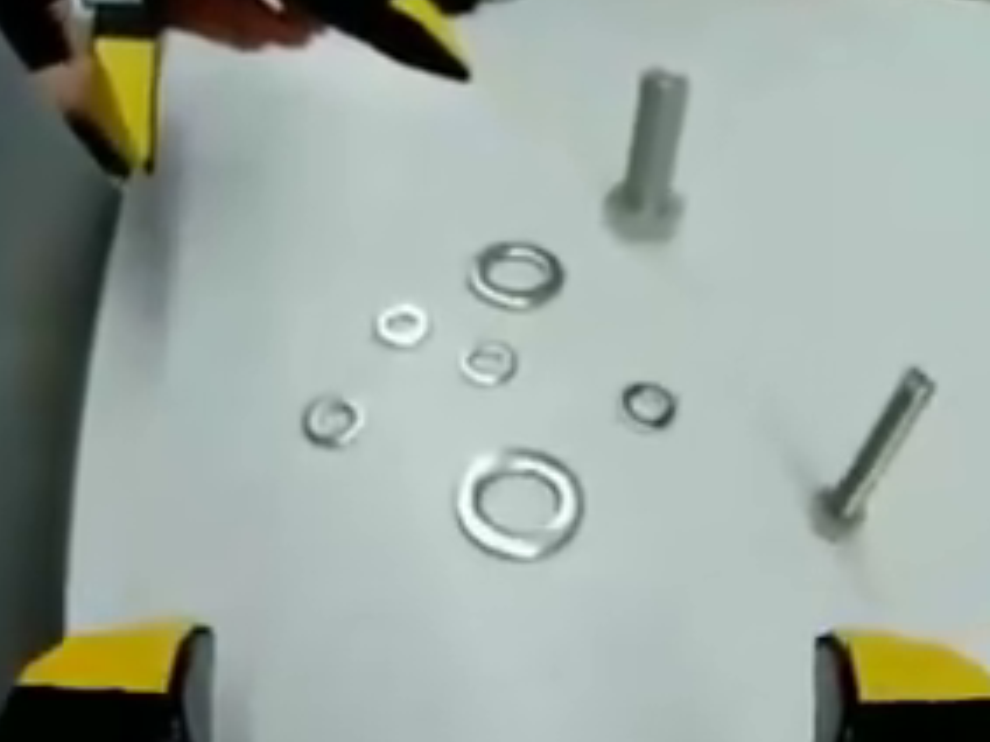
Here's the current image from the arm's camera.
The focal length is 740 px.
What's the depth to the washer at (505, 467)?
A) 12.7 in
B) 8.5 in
B
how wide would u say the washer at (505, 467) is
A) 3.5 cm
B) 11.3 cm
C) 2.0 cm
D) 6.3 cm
A
